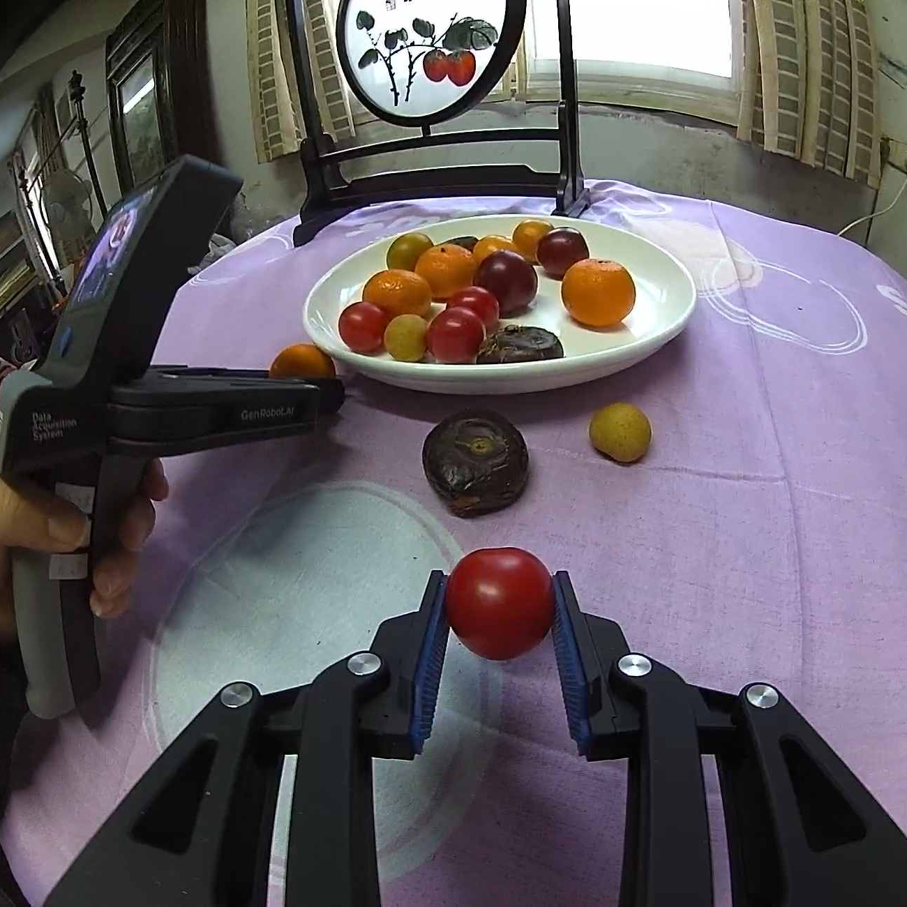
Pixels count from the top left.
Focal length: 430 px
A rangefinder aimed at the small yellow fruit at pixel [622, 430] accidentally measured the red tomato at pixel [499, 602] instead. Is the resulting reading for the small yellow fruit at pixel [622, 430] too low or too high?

too low

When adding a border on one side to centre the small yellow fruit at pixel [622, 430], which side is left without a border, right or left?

left

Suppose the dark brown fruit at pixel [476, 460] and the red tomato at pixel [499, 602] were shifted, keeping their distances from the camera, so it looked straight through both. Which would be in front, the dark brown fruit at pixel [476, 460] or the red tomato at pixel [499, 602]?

the red tomato

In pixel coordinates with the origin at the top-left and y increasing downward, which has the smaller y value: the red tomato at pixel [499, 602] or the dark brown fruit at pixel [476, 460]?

the dark brown fruit

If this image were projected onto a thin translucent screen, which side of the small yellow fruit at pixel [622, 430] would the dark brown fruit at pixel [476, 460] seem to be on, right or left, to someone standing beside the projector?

left

